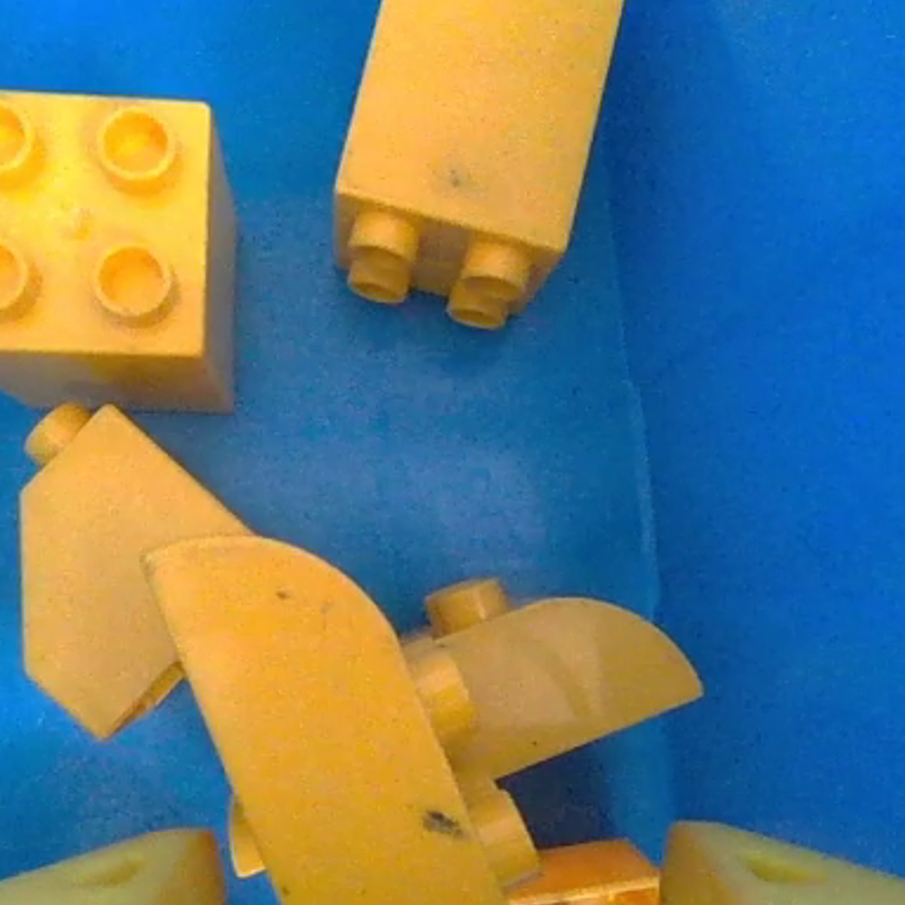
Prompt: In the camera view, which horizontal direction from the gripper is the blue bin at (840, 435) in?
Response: right

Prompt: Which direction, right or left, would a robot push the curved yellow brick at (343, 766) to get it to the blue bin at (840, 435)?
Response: right

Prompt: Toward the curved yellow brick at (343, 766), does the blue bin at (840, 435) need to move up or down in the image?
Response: down

